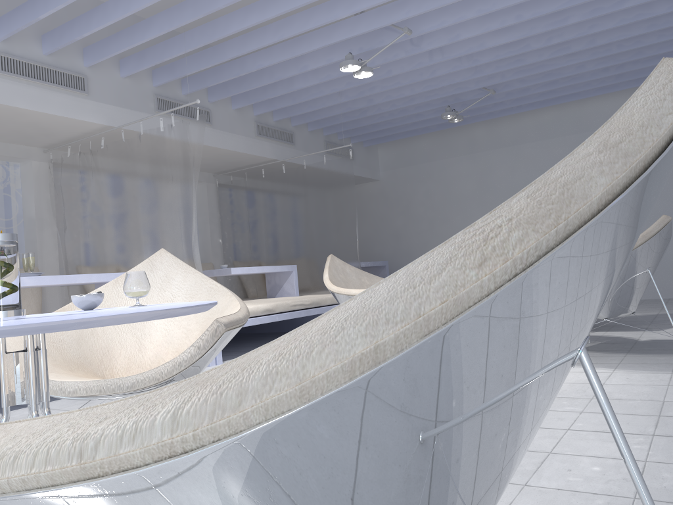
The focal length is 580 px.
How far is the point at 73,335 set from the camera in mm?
2287

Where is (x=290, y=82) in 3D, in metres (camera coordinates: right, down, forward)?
(-0.45, -1.69, 5.80)

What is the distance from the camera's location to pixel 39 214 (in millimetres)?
5362

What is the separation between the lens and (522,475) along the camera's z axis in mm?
1555

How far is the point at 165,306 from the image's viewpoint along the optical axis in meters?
1.25

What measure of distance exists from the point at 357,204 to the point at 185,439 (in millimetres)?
8872

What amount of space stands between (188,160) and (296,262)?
2.43 m

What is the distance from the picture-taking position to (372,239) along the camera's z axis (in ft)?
29.6

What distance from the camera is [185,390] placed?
0.37 metres

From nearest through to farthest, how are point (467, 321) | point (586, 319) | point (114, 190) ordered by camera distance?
point (467, 321)
point (586, 319)
point (114, 190)

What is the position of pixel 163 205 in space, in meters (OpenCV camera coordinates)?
(-1.36, -0.37, 4.60)

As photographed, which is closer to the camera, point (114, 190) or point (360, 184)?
point (114, 190)

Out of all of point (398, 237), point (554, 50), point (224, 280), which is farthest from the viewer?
point (398, 237)

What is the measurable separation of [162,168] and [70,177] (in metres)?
1.14

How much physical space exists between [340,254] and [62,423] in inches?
233

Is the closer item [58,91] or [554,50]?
[58,91]

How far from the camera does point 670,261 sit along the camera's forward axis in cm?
686

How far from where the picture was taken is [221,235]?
7332 mm

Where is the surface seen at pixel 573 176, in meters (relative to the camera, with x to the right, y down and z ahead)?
(0.18, -0.06, 0.45)

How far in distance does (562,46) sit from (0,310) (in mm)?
5431

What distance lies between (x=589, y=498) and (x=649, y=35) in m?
5.24

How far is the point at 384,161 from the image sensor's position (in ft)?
29.2
